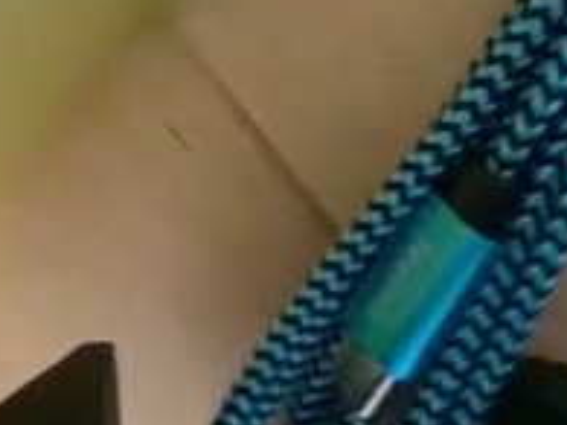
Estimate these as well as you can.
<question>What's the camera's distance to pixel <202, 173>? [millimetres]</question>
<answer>around 97 mm</answer>
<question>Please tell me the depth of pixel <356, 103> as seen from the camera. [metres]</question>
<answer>around 0.090 m</answer>
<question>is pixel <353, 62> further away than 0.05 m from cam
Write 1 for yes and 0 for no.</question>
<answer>1</answer>
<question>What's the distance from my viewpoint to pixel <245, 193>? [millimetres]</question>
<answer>around 96 mm</answer>
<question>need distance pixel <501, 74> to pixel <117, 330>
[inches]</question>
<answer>around 2.1 in</answer>
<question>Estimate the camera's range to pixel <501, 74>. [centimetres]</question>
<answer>around 8.2 cm</answer>
